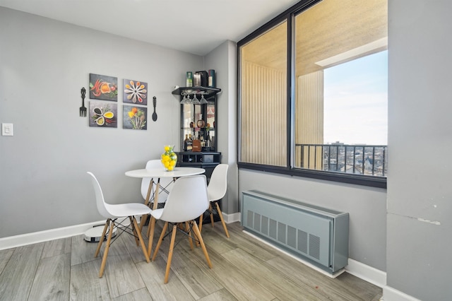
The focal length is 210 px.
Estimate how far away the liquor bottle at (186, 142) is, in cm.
344.1
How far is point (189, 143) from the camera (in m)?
3.381
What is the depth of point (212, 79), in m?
3.394
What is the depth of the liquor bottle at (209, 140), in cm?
352.3
